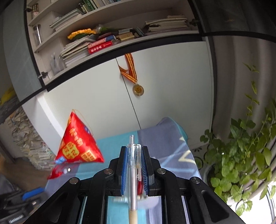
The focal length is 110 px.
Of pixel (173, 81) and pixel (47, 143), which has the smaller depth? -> pixel (173, 81)
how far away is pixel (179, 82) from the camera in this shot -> 59.0 cm
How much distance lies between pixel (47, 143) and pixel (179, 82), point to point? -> 105.5 cm
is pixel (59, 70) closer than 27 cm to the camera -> no
